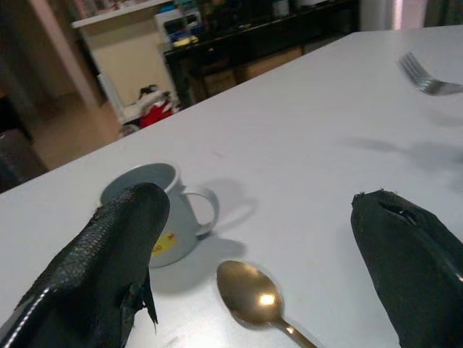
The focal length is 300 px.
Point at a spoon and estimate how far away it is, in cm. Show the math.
Location: (254, 296)
Edges: (241, 324), (282, 296)
Span in the image = √((282 − 241)² + (324 − 296)²) = 50 px
Real span ≈ 3.8 cm
Distance = focal length × real span ÷ span in the image = 300 × 3.8 ÷ 50 = 22.8 cm
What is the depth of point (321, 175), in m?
0.36
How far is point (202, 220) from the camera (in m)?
0.34
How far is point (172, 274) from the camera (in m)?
0.28
